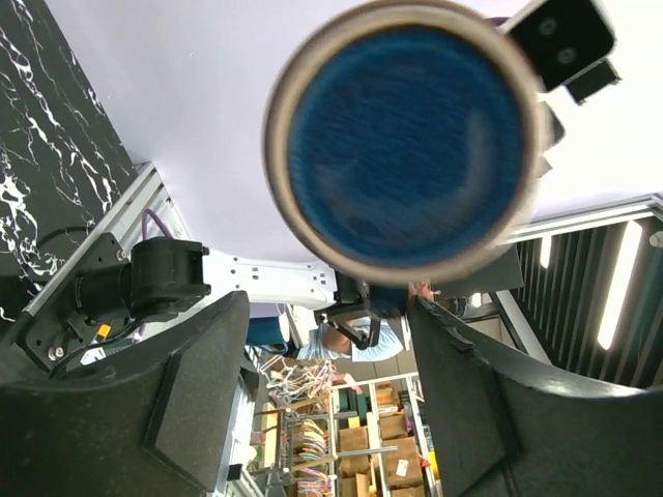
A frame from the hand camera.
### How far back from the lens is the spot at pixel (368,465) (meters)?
~3.736 m

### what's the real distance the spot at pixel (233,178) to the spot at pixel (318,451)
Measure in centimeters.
~353.2 cm

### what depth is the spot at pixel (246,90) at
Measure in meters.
~0.646 m

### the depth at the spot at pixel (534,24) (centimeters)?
~20.9 cm

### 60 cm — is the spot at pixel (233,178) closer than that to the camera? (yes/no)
no

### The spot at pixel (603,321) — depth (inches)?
~126.3 in

